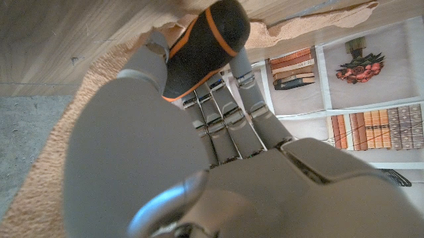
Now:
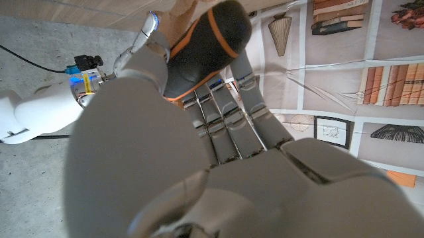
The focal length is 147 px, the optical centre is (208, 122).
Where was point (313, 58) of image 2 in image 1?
[280, 109]
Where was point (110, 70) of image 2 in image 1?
hidden
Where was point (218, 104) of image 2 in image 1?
moved
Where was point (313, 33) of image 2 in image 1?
[276, 88]
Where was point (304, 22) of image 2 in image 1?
[266, 80]
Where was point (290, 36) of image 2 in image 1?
hidden
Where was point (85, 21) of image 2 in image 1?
[52, 92]
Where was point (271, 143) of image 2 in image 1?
on the gripper
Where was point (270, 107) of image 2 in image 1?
hidden
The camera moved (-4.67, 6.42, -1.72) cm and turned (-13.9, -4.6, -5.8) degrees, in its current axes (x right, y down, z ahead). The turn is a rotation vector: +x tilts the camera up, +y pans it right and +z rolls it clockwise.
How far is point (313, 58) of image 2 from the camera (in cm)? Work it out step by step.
Same point in image 1: (280, 109)
Lens distortion: small, but non-square pixels can throw off triangulation
Estimated depth ≈ 50.5 cm
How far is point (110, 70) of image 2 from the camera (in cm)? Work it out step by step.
Same point in image 1: hidden, so can't triangulate
Estimated depth ≈ 72.1 cm
